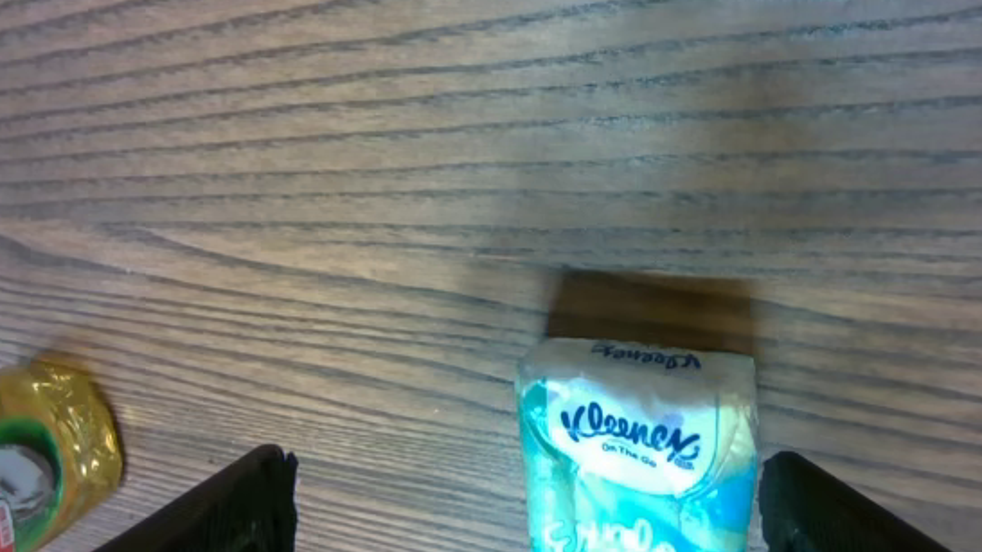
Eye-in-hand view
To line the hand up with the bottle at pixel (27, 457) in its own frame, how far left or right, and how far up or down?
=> left: 15.9 centimetres; down: 5.7 centimetres
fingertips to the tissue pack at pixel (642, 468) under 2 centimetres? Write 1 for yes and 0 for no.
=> 0
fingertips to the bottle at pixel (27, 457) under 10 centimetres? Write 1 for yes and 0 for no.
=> 0
